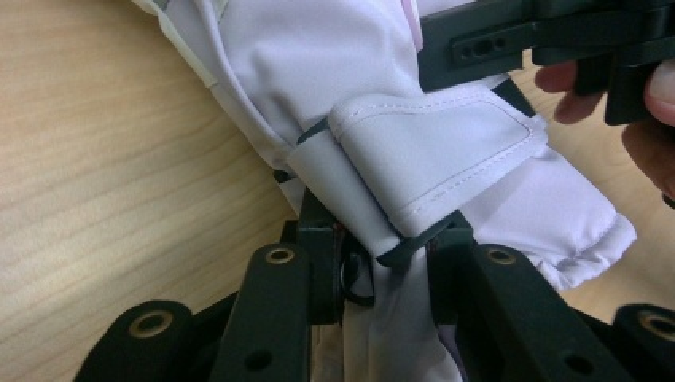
Less than 59 mm from the camera: is that where the point at [27, 86] is? True or false? false
Can you measure the point at [51, 161] to the point at [379, 222]? Tell me briefly. 115 mm or so.
For the point at [569, 70] and the point at [597, 112], which is farther from the camera? Tell me briefly. That's the point at [597, 112].
